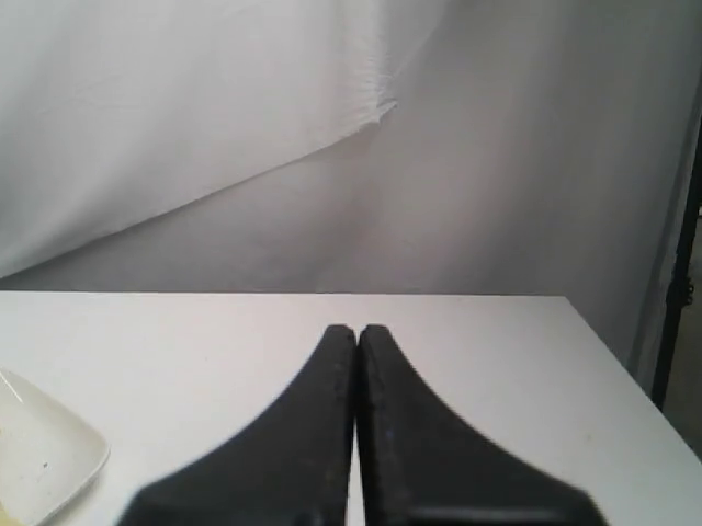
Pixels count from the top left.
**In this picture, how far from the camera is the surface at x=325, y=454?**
6.6 centimetres

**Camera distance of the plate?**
43.4 centimetres

